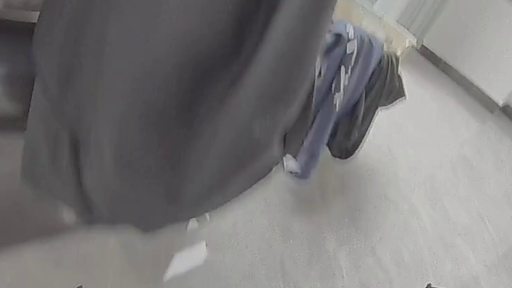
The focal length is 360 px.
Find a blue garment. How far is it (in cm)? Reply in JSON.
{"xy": [348, 58], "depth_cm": 62.1}
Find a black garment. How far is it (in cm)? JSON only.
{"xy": [385, 88], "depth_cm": 79.2}
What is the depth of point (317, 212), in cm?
76.5
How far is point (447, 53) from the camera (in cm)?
224.9
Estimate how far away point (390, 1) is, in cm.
182.5
